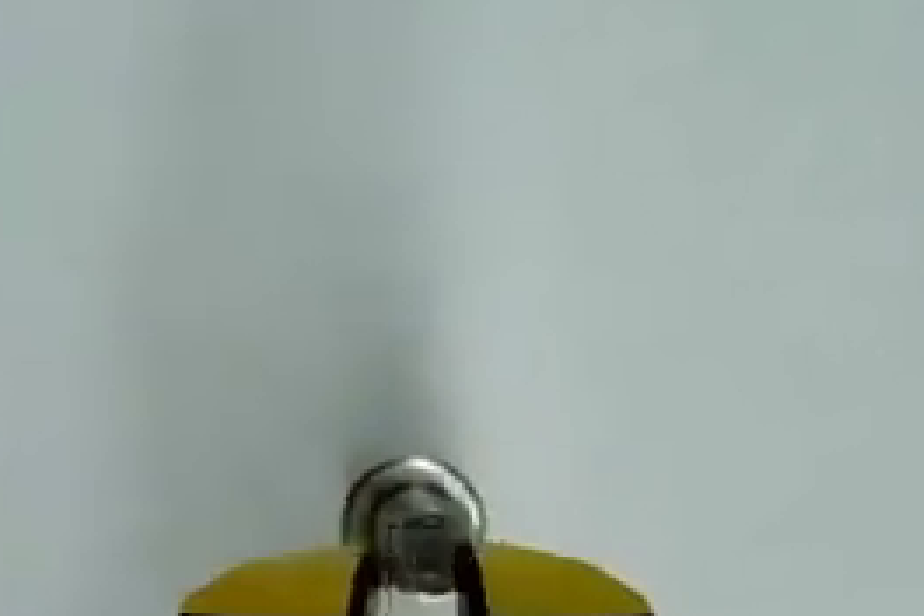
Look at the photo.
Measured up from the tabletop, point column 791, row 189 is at 0.0 cm.
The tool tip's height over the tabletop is 7.1 cm.
